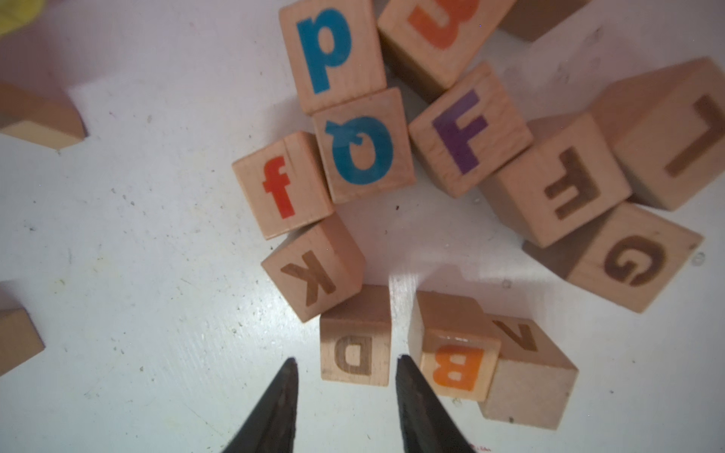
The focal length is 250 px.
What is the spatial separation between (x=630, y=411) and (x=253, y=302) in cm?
20.8

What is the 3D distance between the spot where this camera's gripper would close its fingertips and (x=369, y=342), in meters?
0.013

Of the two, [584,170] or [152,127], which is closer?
[584,170]

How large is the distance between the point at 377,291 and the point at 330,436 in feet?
0.348

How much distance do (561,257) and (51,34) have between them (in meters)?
0.238

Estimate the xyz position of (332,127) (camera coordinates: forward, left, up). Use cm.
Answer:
(8.6, 0.6, 3.1)

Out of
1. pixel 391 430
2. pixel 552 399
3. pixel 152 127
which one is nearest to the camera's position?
pixel 552 399

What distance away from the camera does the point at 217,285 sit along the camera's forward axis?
14.2cm

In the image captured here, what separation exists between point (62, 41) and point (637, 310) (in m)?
0.261

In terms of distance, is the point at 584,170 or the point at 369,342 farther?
the point at 369,342

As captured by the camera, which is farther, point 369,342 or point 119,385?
point 119,385

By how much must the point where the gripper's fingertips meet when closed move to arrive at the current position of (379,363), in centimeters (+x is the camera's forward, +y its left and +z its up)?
(1.2, -1.1, -0.3)

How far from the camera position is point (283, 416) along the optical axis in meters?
0.075

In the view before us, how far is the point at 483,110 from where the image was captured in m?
0.080

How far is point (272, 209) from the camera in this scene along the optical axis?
95 mm

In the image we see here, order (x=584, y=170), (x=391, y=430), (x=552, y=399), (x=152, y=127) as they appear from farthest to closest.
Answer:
1. (x=391, y=430)
2. (x=152, y=127)
3. (x=552, y=399)
4. (x=584, y=170)

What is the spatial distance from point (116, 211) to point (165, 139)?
51 mm

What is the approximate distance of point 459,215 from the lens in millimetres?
117

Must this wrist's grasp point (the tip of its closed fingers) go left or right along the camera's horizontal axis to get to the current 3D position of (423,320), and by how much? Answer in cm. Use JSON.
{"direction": "right", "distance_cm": 2.9}

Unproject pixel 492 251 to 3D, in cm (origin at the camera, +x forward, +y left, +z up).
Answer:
(11.9, -6.6, -1.1)

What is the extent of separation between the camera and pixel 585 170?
8.0cm

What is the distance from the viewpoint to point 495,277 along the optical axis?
0.402 feet

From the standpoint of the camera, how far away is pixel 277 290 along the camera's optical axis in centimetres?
13.9

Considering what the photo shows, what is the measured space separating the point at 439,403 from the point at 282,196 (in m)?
0.079

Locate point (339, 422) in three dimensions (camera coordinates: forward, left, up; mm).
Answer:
(158, 8, -114)

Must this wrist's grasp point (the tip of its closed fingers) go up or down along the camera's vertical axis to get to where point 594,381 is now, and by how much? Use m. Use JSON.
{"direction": "down", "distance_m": 0.025}

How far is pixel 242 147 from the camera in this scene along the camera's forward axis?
12.1cm
